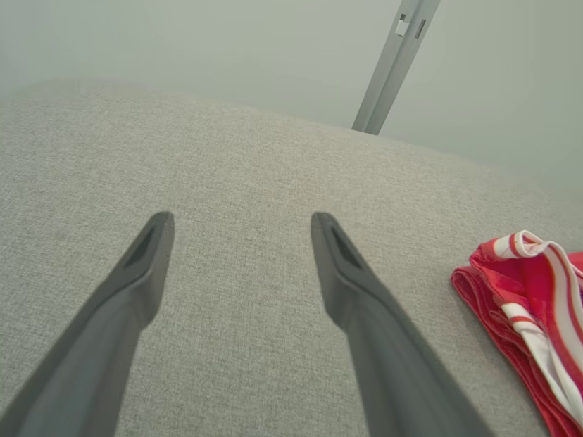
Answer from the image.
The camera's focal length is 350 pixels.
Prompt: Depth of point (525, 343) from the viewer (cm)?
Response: Approximately 22.2 cm.

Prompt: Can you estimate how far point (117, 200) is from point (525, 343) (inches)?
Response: Approximately 11.1 in.

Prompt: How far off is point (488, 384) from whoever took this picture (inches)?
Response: Approximately 8.8 in.

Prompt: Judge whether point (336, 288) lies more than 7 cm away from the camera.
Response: Yes.

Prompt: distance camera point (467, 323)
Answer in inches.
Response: Approximately 10.0 in.

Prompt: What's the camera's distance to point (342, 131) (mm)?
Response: Approximately 458 mm.

